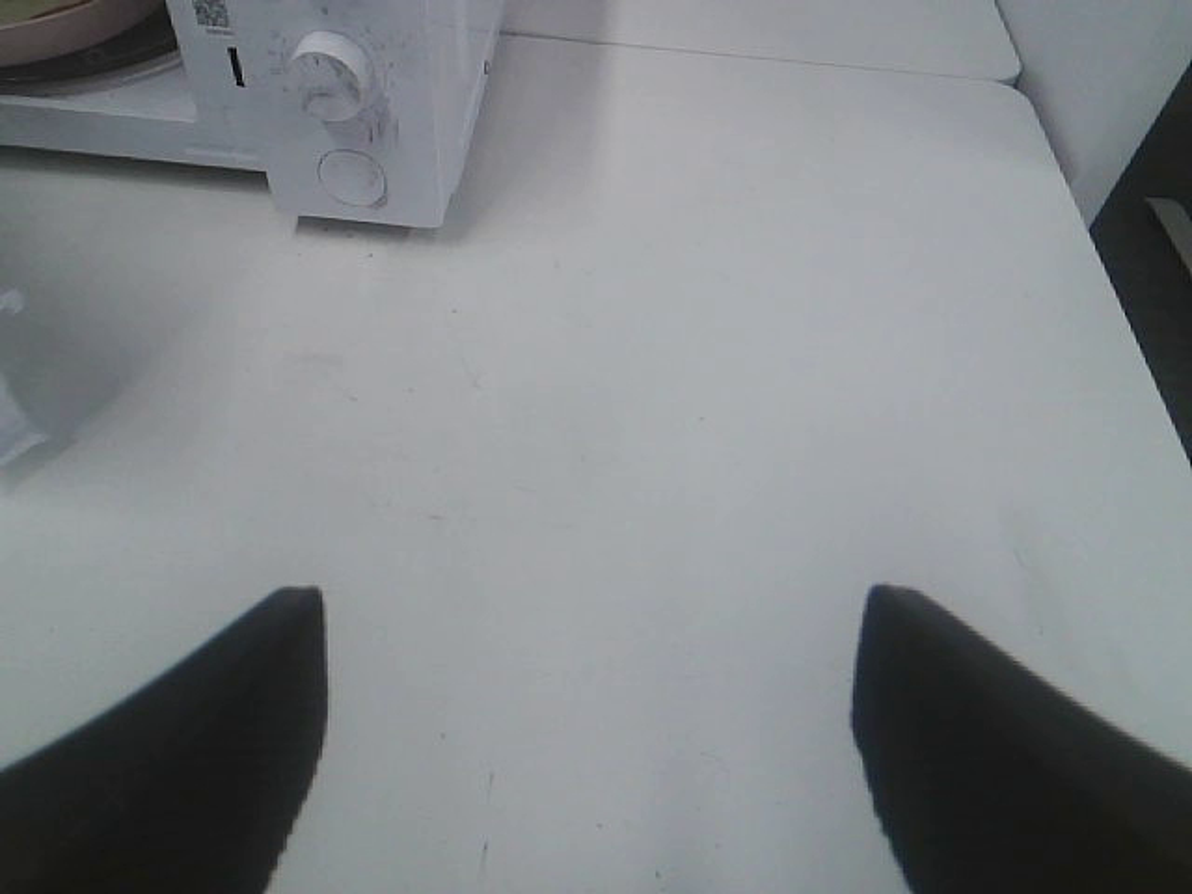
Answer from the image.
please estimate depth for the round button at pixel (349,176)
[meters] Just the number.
0.493
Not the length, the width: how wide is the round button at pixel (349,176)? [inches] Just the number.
1.4
